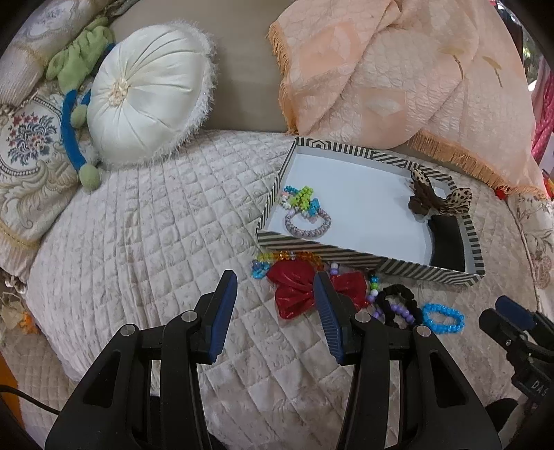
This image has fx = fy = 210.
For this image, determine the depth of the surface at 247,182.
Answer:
0.351 meters
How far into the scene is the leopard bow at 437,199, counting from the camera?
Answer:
0.264 meters
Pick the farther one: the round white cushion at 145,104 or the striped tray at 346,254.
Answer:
the round white cushion
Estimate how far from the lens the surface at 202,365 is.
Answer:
0.178 meters
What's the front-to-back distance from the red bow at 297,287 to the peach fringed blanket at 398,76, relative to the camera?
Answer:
0.077 meters
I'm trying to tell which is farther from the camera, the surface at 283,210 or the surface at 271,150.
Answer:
the surface at 271,150
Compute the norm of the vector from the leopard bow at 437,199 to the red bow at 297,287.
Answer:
0.261 meters
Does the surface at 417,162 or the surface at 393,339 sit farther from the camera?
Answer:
the surface at 417,162
